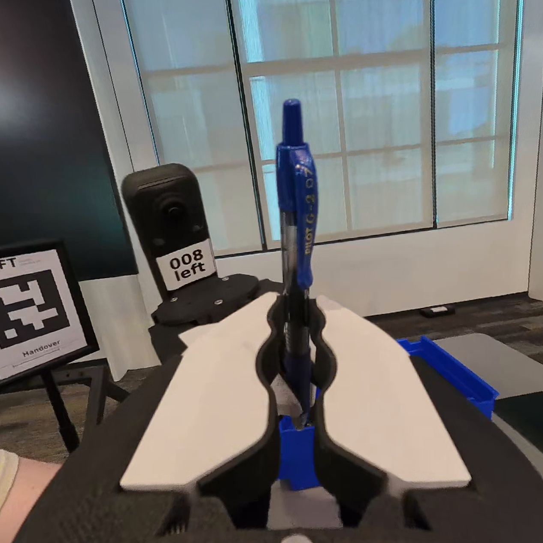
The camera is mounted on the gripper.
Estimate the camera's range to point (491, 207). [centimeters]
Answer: 307.8
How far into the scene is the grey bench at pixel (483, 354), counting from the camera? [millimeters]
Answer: 690
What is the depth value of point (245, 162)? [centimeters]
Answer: 294.3
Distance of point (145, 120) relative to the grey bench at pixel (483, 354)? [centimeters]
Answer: 281.1
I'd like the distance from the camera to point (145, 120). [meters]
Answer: 2.812
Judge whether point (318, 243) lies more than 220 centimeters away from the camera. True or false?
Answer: True.
